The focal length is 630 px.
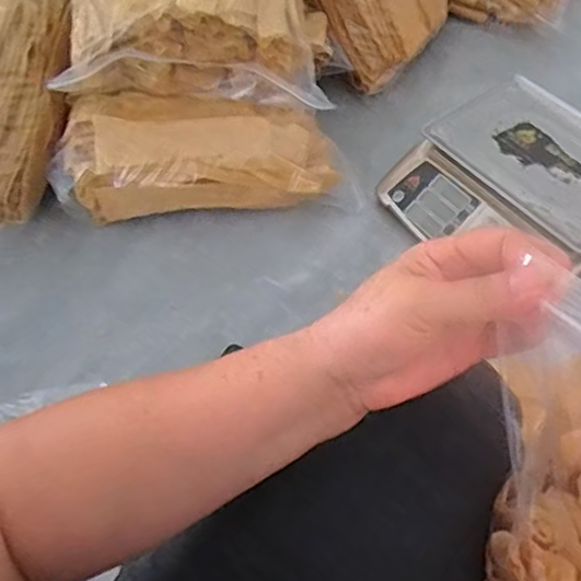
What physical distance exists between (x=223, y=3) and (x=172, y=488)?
0.720m

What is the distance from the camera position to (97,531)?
1.153 ft

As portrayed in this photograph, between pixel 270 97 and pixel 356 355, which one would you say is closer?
pixel 356 355

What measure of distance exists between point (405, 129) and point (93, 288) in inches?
25.83

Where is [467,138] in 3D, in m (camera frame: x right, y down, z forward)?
(0.293, -0.251, 1.009)

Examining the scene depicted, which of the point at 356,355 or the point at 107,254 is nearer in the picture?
the point at 356,355

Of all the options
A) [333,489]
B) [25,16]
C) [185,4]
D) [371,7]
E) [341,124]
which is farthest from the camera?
[341,124]

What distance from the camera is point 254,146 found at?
988 millimetres

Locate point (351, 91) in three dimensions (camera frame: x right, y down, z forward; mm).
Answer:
(119, -388, 1198)

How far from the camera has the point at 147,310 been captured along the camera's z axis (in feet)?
3.347

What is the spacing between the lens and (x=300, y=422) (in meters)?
0.338

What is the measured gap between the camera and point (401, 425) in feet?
1.152

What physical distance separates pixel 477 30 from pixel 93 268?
3.087 ft

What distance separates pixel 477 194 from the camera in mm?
966

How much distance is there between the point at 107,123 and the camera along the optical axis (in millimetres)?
1005

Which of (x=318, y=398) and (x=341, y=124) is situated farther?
(x=341, y=124)

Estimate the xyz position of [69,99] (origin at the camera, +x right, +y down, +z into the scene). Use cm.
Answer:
(-34.4, -30.0, 98.8)

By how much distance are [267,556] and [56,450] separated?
0.131 m

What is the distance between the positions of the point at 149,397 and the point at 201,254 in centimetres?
71.0

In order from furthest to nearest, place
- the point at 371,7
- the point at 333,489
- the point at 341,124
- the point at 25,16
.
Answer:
the point at 341,124, the point at 371,7, the point at 25,16, the point at 333,489

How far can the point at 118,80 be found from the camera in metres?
0.967

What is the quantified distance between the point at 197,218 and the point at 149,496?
2.444 feet

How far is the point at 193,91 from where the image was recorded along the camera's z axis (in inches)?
39.32
